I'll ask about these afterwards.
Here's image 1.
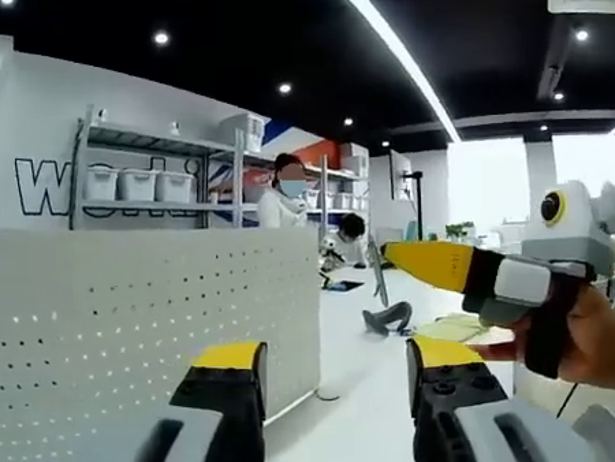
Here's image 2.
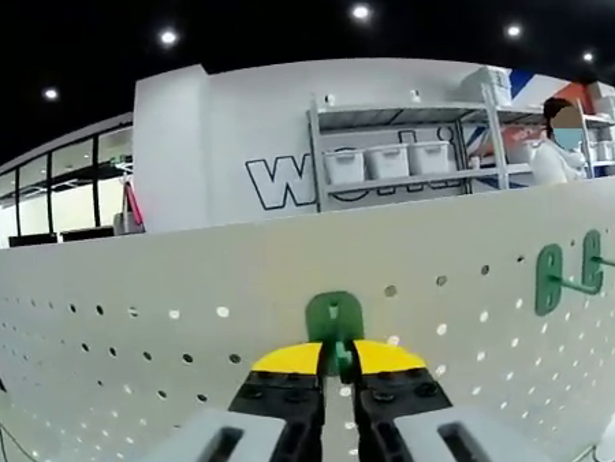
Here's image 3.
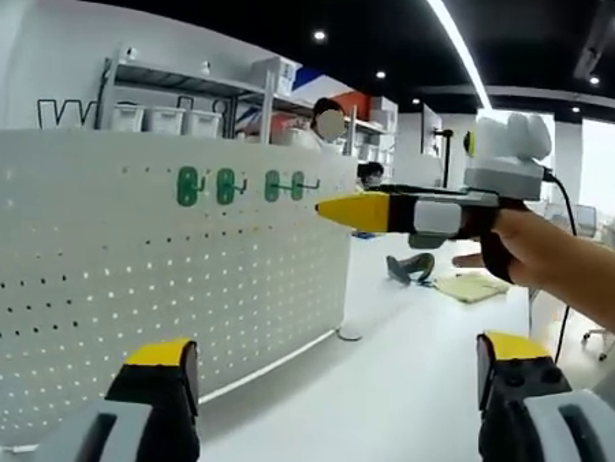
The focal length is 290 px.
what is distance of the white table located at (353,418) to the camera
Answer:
About 0.35 m
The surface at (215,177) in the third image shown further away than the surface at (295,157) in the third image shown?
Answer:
Nope
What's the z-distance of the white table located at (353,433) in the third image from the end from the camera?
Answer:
About 0.42 m
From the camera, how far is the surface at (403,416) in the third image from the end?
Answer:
About 0.45 m
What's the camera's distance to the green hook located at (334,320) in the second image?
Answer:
About 0.12 m
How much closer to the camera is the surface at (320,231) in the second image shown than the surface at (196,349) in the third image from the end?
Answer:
0.23 m
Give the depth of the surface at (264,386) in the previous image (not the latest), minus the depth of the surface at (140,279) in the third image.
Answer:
-0.20 m
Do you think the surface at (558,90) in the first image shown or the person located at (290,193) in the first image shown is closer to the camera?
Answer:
The person located at (290,193) in the first image shown
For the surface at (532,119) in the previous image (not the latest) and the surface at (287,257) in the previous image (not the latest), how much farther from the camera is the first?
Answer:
About 2.04 m
